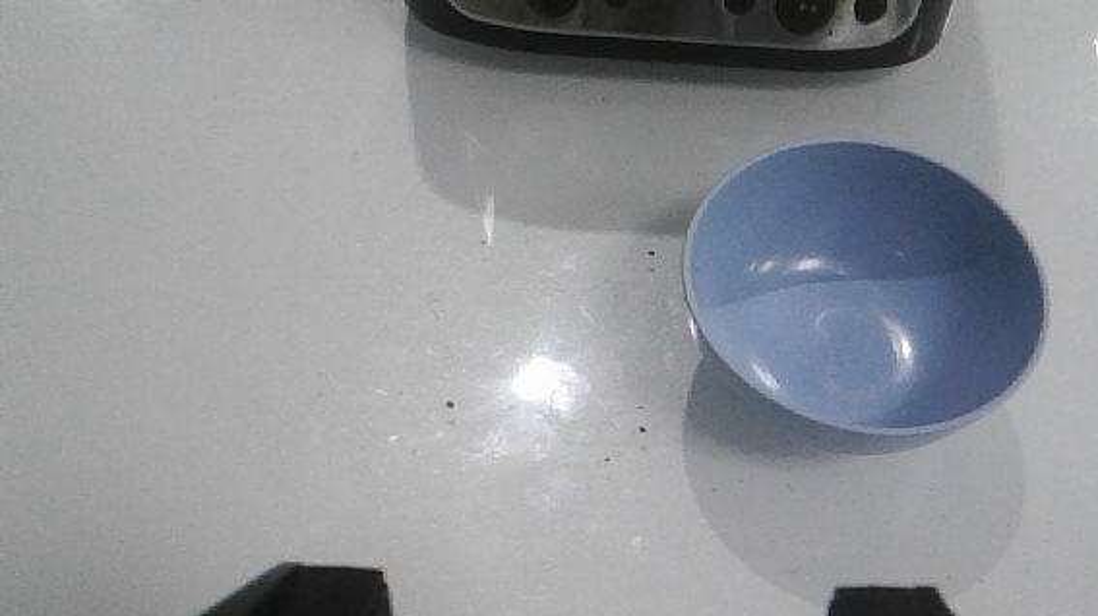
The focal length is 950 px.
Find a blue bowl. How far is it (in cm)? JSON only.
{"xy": [862, 285], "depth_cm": 41.3}
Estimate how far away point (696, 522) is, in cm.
36.6
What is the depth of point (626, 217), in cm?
43.6
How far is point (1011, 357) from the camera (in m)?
0.350
